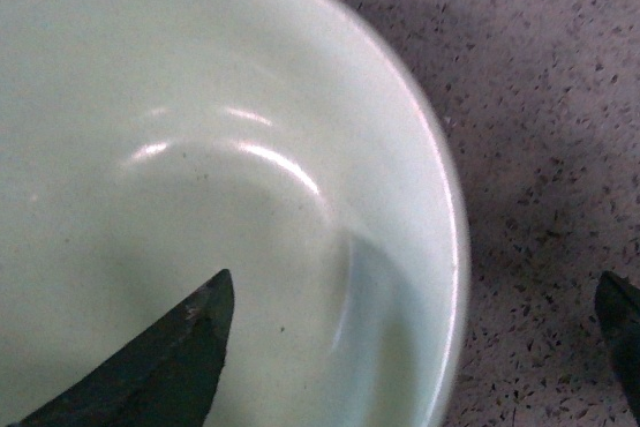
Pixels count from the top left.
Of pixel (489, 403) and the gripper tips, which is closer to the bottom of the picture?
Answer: Pixel (489, 403).
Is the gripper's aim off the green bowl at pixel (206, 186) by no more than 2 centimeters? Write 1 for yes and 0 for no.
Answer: 0
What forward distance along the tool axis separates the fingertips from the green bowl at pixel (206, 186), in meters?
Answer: ~0.040 meters.
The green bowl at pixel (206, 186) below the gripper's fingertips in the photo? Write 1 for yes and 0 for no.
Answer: 0.
